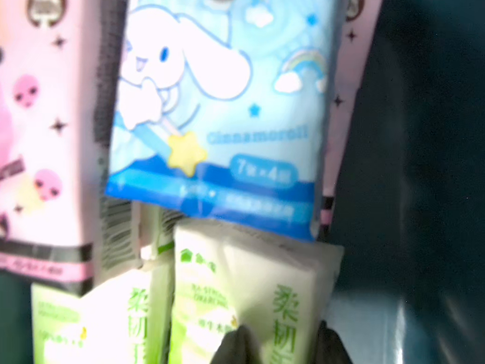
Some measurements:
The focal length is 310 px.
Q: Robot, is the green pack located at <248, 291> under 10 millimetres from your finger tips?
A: Nope.
